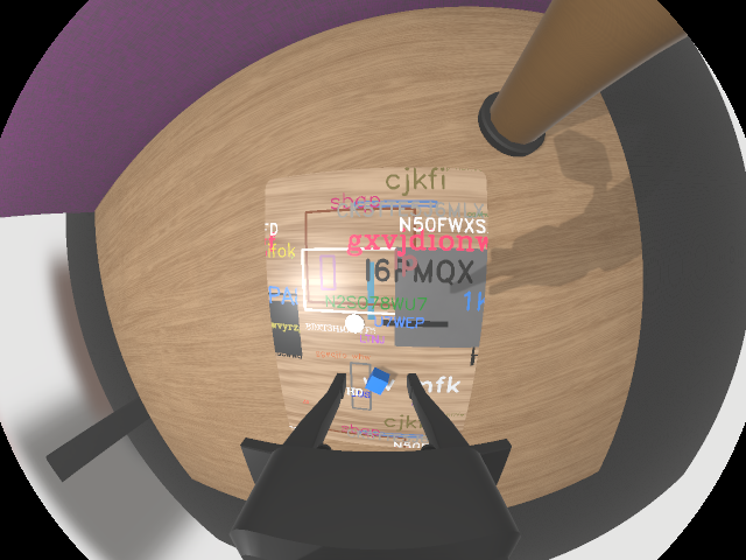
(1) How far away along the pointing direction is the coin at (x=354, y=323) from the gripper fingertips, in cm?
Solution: 16.0 centimeters
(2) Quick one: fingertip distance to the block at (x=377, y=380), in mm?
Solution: 159 millimeters
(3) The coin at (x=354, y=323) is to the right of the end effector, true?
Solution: no
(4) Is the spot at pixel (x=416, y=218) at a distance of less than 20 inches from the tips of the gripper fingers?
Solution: yes
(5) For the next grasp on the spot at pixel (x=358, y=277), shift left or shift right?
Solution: left
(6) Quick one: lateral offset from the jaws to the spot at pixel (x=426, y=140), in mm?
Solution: right 61 millimeters
